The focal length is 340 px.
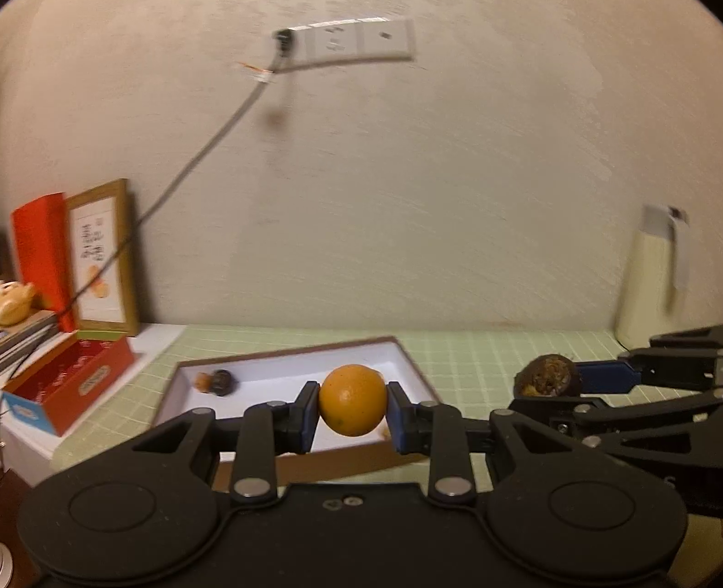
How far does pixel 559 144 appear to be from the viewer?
48.9 cm

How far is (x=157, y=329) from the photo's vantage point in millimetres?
664

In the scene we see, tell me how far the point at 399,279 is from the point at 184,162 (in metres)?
0.485

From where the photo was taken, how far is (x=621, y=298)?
1.816ft

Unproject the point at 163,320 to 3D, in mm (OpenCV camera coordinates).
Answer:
(-468, 59, 710)

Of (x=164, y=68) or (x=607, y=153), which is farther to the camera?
(x=164, y=68)

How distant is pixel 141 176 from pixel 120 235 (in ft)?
0.446

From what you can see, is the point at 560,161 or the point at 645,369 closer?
the point at 645,369

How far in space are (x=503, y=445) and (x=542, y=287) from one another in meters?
0.587

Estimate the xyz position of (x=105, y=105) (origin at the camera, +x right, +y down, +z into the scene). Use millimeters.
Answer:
(-607, -460, 549)

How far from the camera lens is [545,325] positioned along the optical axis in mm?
600

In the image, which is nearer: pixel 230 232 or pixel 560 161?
pixel 560 161

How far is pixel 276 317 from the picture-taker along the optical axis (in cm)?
66.8

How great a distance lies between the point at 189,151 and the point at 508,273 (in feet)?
2.146

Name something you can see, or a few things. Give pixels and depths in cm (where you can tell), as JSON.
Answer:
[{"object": "small orange fruit", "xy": [353, 406], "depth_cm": 13.2}, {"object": "white box", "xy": [289, 371], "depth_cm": 48.4}, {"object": "red box", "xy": [69, 380]}, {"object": "dark fruit", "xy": [223, 381], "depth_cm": 43.6}, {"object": "wall socket", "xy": [357, 41], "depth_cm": 47.0}, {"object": "cream thermos jug", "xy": [654, 282]}]

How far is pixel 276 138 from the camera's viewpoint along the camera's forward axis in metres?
0.553

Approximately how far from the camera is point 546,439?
76 mm

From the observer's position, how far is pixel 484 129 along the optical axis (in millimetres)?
504
